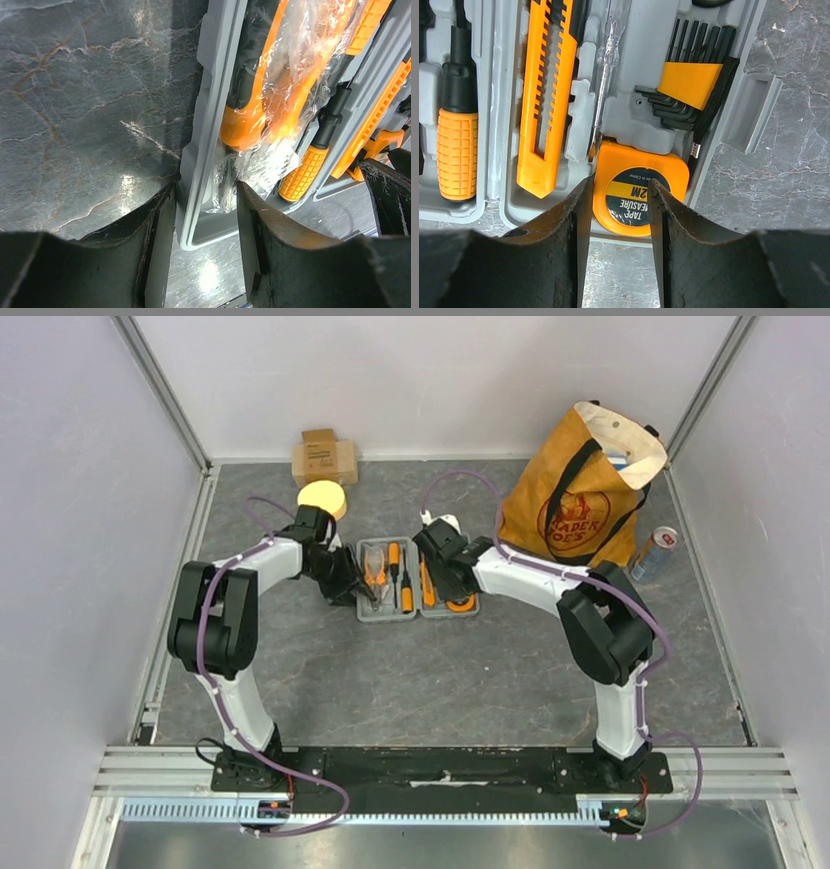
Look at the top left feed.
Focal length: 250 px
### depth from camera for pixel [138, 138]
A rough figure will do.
around 12 centimetres

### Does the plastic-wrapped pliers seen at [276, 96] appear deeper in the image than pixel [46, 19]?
yes

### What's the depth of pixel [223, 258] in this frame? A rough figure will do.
around 27 centimetres

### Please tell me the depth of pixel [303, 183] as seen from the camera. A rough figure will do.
around 19 centimetres

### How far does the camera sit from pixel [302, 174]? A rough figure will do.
around 18 centimetres

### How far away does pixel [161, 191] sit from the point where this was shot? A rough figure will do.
around 13 centimetres

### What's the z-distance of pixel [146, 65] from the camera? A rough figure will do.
around 10 centimetres

